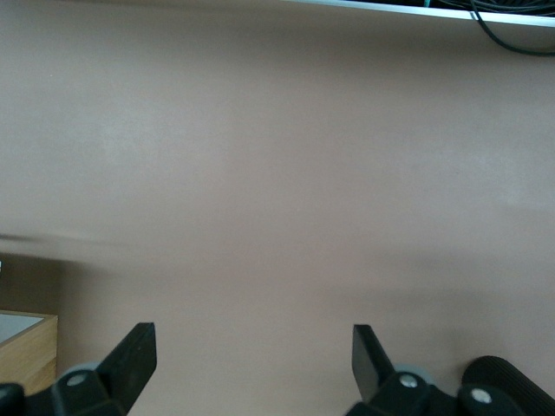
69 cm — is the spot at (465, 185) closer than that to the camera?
Yep.
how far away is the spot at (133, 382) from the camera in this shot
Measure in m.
Roughly 0.127 m.
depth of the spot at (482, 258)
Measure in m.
Roughly 0.556 m.
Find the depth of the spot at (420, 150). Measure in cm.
Roughly 54.4 cm.
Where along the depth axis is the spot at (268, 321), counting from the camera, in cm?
Roughly 56.9 cm.
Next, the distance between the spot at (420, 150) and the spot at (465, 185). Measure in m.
Roughly 0.095 m.
